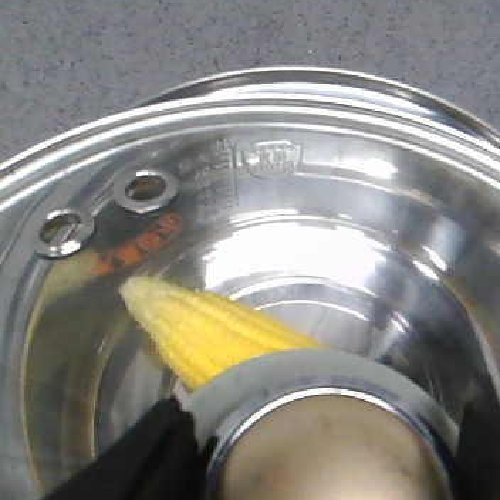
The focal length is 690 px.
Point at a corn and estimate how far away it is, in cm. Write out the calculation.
Location: (203, 333)
Edge pixels: (190, 388), (228, 299)
Span in pixels = sqrt((228 - 190)**2 + (388 - 299)**2) = 97 px
Real span ~ 3.7 cm
Depth = focal length * real span / span in pixels = 690 * 3.7 / 97 = 26.3 cm
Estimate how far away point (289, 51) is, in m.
0.484
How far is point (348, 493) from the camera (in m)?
0.105
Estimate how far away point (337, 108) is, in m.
0.186
